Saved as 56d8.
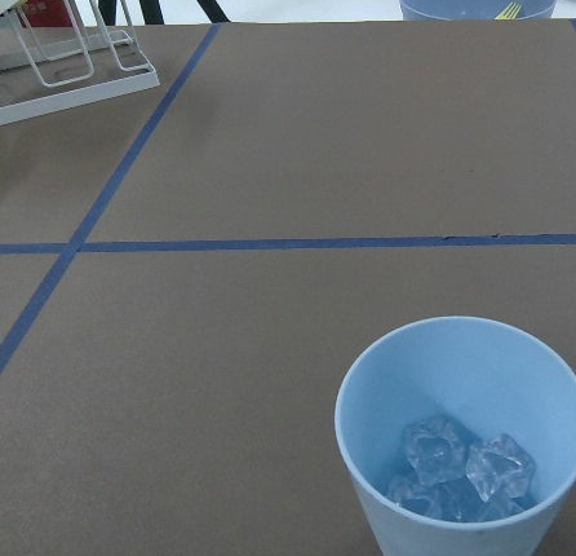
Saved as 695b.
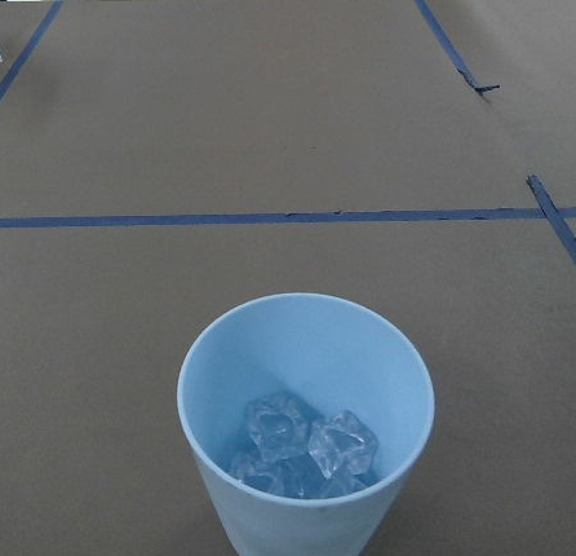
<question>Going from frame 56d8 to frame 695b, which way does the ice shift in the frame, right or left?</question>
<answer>Left.</answer>
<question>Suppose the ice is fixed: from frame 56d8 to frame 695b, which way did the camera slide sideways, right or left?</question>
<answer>Right.</answer>
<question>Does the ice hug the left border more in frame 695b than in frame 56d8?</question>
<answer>Yes.</answer>
